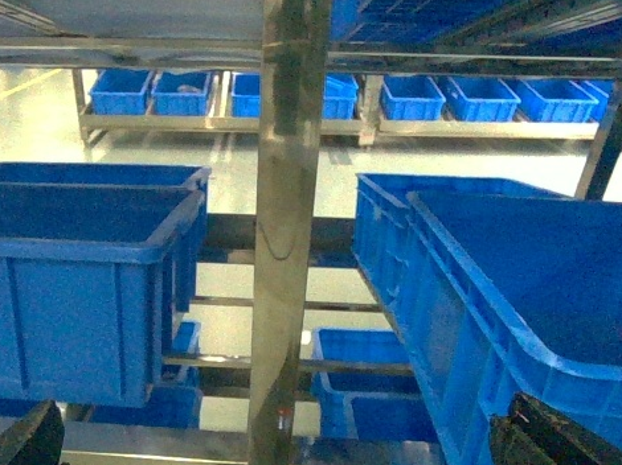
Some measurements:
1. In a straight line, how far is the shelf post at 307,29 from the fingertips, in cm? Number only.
26.3
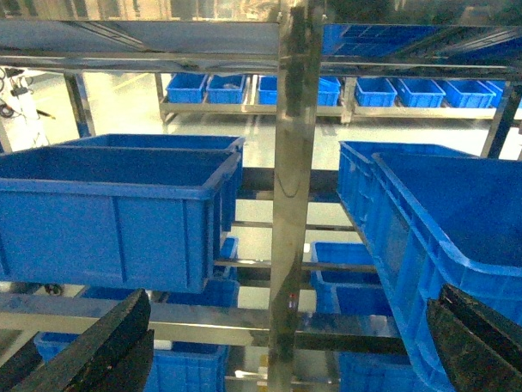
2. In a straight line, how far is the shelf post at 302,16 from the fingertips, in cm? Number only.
26.9
